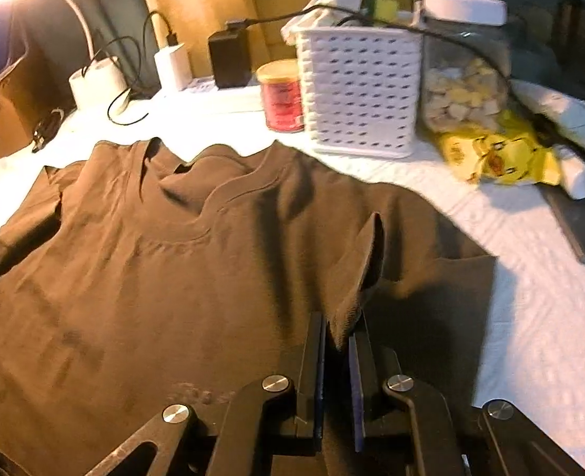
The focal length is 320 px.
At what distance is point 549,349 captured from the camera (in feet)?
0.44

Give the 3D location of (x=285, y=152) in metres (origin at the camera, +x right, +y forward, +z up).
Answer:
(-0.006, 0.252, 0.067)

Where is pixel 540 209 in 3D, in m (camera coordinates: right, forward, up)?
(0.195, 0.203, 0.023)

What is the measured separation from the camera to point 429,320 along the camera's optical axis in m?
0.15

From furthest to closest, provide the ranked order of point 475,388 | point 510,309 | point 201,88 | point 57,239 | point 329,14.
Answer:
point 201,88 > point 57,239 > point 329,14 > point 510,309 > point 475,388

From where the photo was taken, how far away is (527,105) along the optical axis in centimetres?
18.9

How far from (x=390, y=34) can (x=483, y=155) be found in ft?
0.36

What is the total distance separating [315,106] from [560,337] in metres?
0.25

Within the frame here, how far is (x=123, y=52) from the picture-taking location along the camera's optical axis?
0.38 meters

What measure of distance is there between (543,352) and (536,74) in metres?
0.50

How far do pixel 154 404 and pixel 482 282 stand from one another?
0.642 ft

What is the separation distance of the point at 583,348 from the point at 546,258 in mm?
72

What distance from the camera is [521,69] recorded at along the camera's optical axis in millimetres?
385

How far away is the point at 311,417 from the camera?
0.06 meters

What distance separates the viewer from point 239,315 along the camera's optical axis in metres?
0.18

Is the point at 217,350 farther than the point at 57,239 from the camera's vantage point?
No

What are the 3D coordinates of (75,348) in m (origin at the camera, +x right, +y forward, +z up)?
(-0.151, 0.177, -0.074)

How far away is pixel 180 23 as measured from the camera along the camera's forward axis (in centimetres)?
32.4

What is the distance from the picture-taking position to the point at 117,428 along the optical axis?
0.14 metres

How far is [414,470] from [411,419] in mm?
15

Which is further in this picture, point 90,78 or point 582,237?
point 90,78

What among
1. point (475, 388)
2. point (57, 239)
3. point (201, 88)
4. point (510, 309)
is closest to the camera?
point (475, 388)

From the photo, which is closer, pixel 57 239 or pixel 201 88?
pixel 57 239
